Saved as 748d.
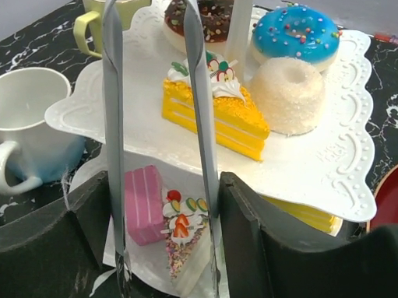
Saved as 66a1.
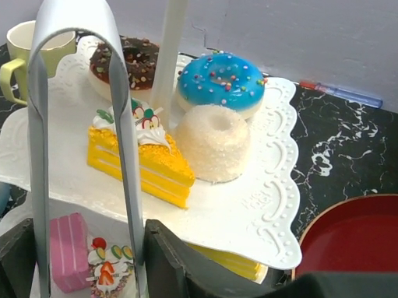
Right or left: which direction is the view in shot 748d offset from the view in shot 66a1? Left.
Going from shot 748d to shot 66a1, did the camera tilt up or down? Up.
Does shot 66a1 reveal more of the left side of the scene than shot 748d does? No.
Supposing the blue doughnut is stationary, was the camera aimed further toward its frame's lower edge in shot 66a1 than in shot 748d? No.
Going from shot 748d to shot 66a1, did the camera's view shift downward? No.
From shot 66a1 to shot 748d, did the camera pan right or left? Left.
